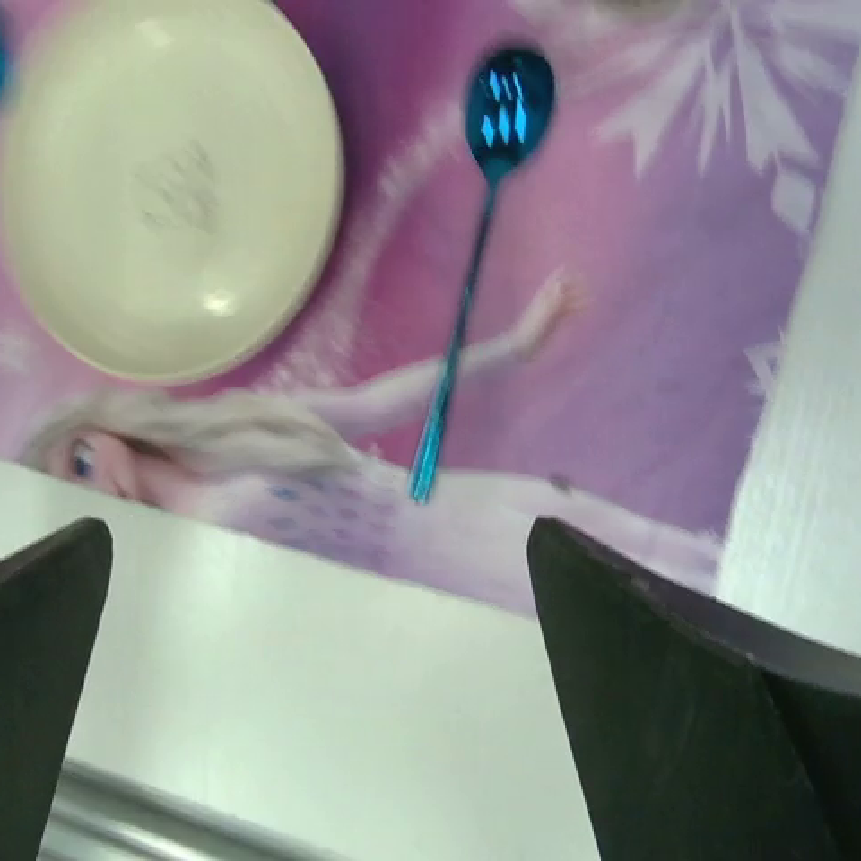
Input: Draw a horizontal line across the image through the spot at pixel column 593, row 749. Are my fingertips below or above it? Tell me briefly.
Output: In the image, the fingertips are above the spot at pixel column 593, row 749.
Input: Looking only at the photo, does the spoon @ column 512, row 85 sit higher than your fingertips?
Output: Yes.
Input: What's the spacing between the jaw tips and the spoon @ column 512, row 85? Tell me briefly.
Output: 258 mm.
